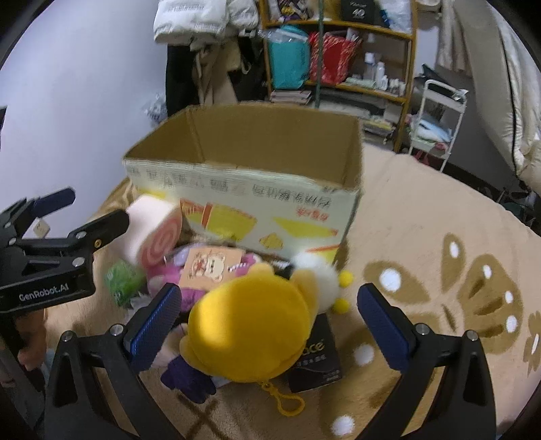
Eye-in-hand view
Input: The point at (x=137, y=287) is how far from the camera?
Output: 18.9 cm.
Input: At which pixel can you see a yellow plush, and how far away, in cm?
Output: (x=250, y=322), 12.0 cm
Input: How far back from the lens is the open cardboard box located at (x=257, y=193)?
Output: Depth: 15.3 cm.
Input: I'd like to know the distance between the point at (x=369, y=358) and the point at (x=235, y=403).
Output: Close to 12.9 cm.
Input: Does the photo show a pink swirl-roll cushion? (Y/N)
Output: Y.
